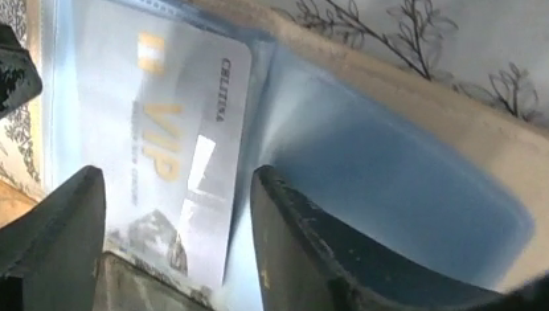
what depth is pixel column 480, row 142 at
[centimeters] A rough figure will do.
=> About 13 cm from the camera.
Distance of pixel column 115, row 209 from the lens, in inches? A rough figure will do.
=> It's 8 in away.
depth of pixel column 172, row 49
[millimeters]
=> Roughly 147 mm from the viewpoint.
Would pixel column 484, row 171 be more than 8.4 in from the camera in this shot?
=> No.
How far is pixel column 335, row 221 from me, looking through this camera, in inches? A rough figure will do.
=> Around 4 in.
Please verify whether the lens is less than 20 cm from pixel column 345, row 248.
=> Yes.
